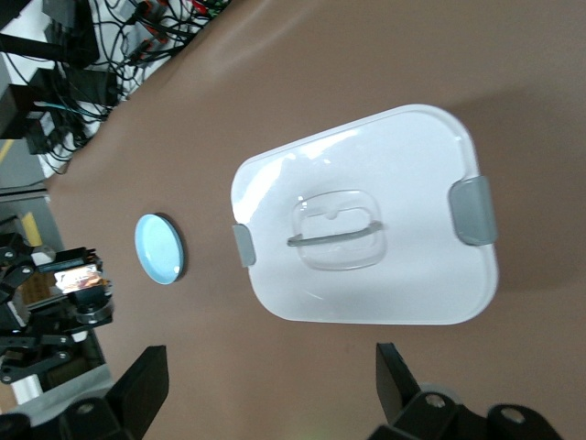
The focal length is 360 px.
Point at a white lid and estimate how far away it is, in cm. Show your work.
Location: (357, 215)
Opposite edges: (339, 128), (392, 323)
Span in pixels = √((392 - 339)² + (323 - 128)²) = 202 px
Physical span ≈ 23.6 cm
Depth = focal length × physical span / span in pixels = 360 × 23.6 / 202 = 42.1 cm
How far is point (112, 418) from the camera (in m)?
0.100
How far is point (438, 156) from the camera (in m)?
0.347
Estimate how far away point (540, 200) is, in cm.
43.4
